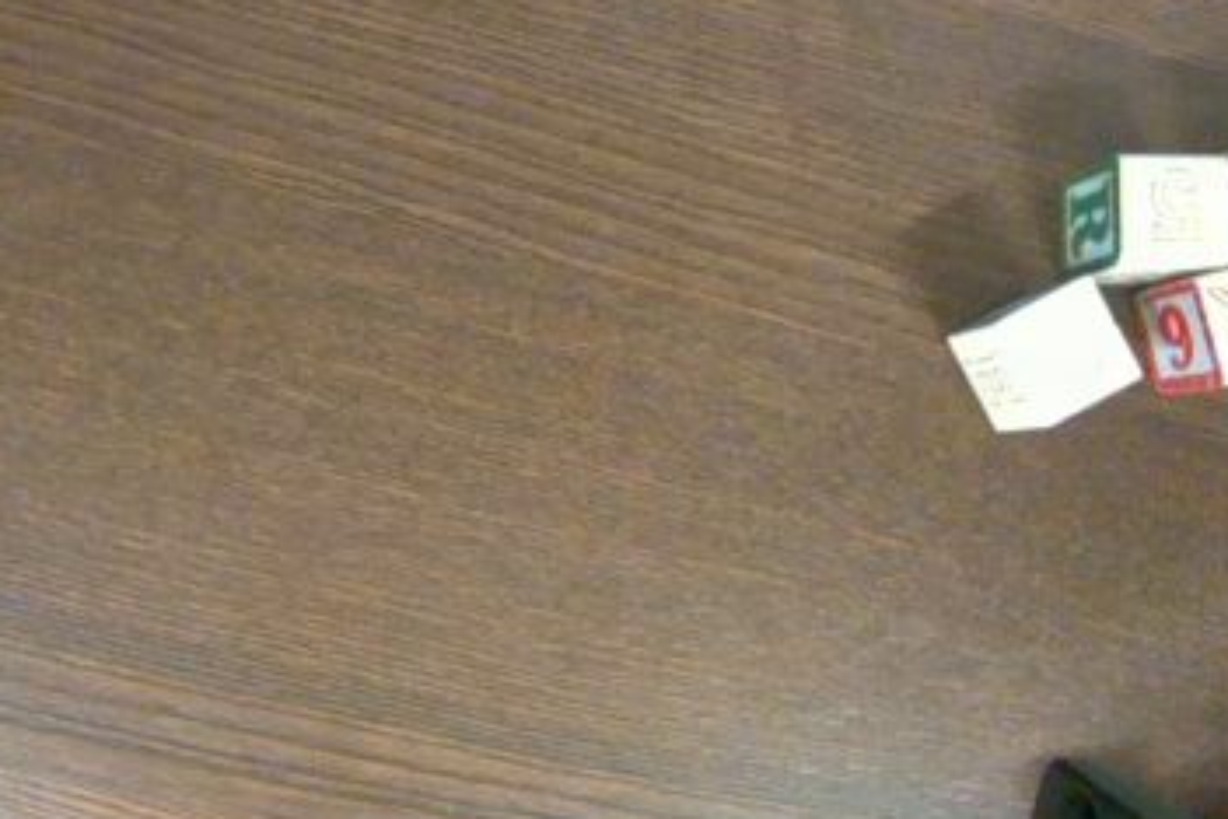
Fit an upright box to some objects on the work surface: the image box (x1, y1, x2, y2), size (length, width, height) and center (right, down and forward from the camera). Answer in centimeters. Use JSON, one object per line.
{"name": "white letter block", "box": [948, 276, 1141, 434], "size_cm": [3.3, 3.3, 3.4], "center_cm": [11.3, -1.4, 32.6]}

